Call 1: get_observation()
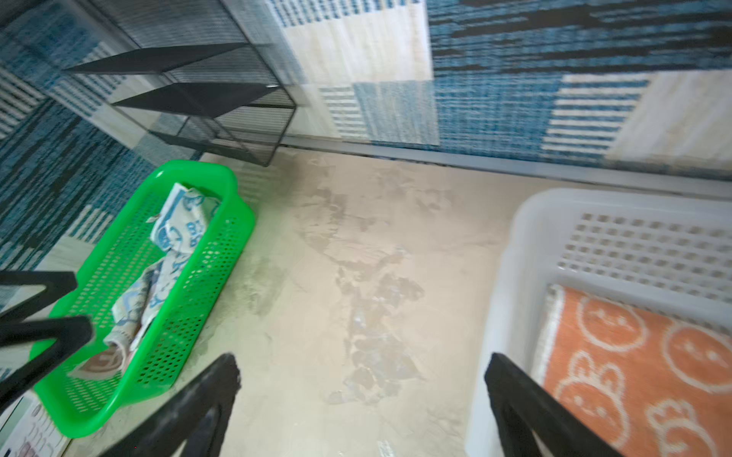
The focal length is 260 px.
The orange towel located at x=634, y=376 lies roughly 267 mm from the fingertips.
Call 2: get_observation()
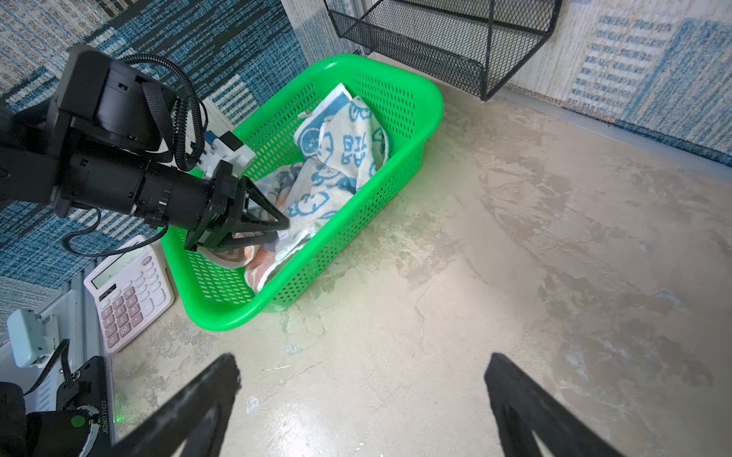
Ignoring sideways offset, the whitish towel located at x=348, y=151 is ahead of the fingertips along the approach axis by 337 mm.
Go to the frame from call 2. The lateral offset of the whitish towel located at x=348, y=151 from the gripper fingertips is 16 mm to the left.
